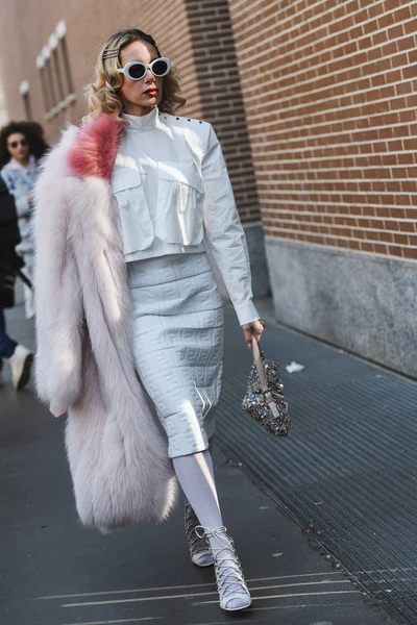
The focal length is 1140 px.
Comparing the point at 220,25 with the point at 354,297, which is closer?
the point at 354,297

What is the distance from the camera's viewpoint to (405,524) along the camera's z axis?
4.56 meters

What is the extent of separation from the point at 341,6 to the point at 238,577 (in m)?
4.53

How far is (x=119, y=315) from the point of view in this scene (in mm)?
4066

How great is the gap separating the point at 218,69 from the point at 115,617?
29.0ft

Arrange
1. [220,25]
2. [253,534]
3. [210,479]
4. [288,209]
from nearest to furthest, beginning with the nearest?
[210,479] → [253,534] → [288,209] → [220,25]

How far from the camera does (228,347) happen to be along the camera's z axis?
942 centimetres

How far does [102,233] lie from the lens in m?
4.01

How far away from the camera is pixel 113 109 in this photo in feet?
13.3

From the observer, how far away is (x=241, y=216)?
12.6 m

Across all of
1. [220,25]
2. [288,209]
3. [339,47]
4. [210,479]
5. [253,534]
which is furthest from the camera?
[220,25]

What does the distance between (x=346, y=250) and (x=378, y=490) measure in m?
3.36

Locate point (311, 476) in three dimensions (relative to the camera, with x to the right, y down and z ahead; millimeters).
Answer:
(489, 783, 5434)

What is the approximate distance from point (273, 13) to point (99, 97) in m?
5.15

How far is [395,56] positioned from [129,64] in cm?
308

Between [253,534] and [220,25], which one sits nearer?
[253,534]

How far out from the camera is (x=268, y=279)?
12.2 m

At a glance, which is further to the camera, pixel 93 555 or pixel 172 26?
pixel 172 26

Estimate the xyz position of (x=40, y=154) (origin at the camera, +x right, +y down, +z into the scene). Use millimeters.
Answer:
(-1633, -1532, 11055)

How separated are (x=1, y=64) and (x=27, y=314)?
98.2 feet

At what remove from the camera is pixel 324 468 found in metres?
5.54

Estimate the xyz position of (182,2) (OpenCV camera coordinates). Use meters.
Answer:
(-0.27, -3.23, 11.87)

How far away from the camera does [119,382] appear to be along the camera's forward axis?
4.09m
